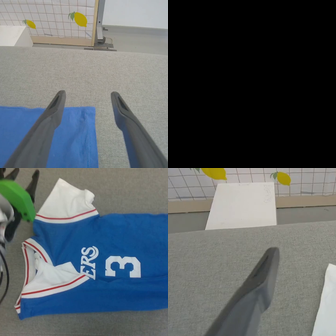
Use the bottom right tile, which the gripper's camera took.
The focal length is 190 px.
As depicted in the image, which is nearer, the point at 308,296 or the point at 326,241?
the point at 308,296

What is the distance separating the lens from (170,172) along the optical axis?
2.529 feet

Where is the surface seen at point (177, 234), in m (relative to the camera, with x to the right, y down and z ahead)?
(-0.117, -0.030, 0.350)

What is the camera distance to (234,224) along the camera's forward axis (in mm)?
658

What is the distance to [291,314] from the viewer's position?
0.217 metres

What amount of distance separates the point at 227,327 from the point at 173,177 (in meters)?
0.826

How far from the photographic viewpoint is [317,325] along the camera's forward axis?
20.1 cm

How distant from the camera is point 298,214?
85.5 centimetres

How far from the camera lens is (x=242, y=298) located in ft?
0.259

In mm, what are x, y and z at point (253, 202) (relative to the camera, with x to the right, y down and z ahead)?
(5, -181, 709)

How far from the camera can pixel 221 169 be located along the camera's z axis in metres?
0.745

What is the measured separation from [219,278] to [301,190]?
2.122ft

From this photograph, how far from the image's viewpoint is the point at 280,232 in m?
0.308

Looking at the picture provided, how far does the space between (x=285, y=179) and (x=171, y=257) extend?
0.585 m

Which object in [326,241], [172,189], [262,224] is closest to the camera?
[326,241]

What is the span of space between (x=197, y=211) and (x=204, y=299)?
2.392 feet

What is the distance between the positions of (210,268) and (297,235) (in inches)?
5.23

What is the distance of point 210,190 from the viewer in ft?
2.707

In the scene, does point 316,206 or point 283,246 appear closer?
point 283,246

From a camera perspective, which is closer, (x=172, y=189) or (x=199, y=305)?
(x=199, y=305)

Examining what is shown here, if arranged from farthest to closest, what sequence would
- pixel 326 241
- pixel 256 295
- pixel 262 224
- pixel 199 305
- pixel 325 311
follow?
pixel 262 224 → pixel 326 241 → pixel 199 305 → pixel 325 311 → pixel 256 295

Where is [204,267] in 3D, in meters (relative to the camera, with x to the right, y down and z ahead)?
(-0.061, 0.020, 0.286)

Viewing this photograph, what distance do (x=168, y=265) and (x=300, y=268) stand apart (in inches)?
7.12
